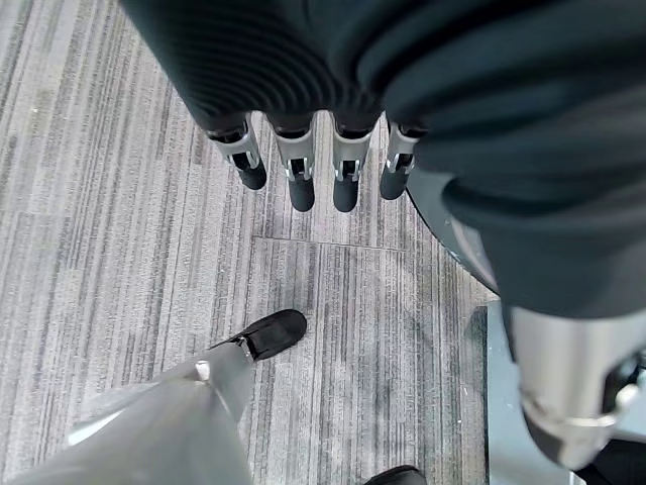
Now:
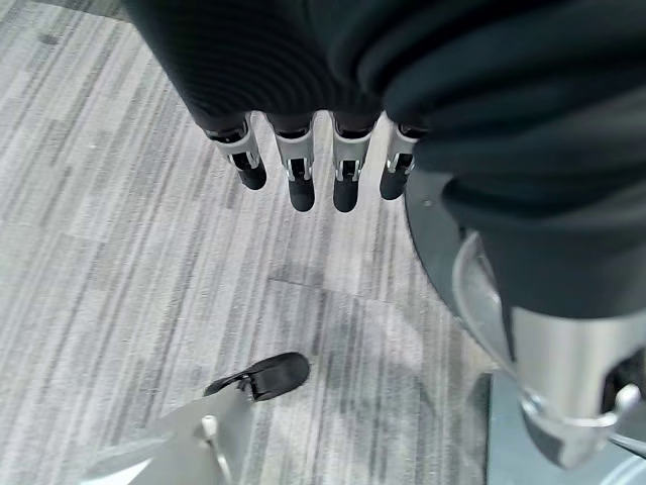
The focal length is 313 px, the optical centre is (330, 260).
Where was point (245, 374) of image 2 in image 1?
[241, 336]
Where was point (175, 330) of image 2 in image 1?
[162, 301]
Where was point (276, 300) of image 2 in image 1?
[263, 258]
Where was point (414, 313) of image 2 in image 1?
[406, 256]
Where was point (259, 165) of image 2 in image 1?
on the gripper
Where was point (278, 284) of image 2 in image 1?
[263, 241]
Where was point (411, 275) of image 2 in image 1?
[400, 216]
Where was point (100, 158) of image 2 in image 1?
[44, 122]
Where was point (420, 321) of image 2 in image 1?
[413, 263]
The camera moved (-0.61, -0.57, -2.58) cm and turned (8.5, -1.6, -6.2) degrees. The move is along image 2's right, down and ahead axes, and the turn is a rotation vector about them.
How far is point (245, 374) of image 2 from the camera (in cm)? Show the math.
Match in image 1: (241, 336)
Lens distortion: small
With the camera's turn undone = (241, 336) rotated by (-8.5, 1.6, 6.2) degrees = (236, 376)
Disparity in x = 236 − 245 = -9 px, too small to triangulate
Depth by eye ≈ 49.2 cm
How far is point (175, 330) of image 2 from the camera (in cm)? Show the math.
Match in image 1: (162, 301)
Lens distortion: small
With the camera's turn undone = (162, 301) rotated by (-8.5, 1.6, 6.2) degrees = (163, 330)
Disparity in x = 163 − 175 = -12 px
Pixels from centre = 163 − 330 = -167 px
Depth = (focal length × move right − pixels from centre × move ahead) / disparity = (313 × (-0.61) − (-167) × (-2.58)) / (-12) = (-190.93 − 430.86) / (-12) = -621.79 / (-12) = 51.8 cm
